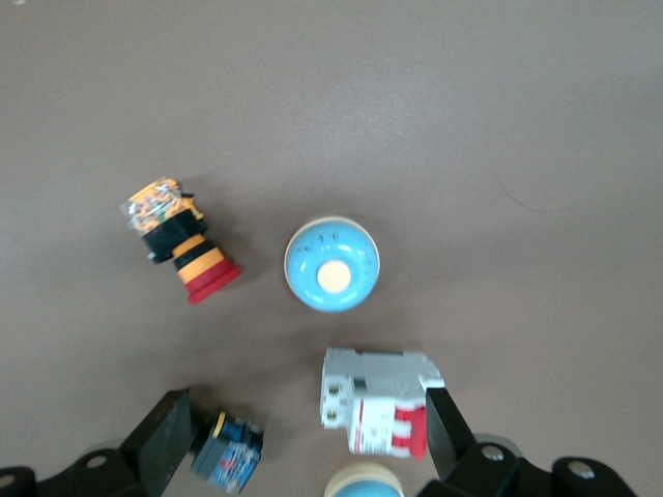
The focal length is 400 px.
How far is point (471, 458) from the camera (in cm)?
10.3
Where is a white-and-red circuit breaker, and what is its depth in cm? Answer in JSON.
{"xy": [373, 414], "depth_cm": 23.1}
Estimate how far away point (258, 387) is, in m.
0.295
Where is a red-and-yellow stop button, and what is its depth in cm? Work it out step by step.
Location: (181, 241)
Endpoints: (145, 187), (214, 292)
Span in the image = sqrt((214 - 145)^2 + (292 - 187)^2) = 126 px
True span: about 7.6 cm
Distance = focal length * true span / span in the image = 400 * 7.6 / 126 = 24.1 cm
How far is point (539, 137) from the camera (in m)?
0.269
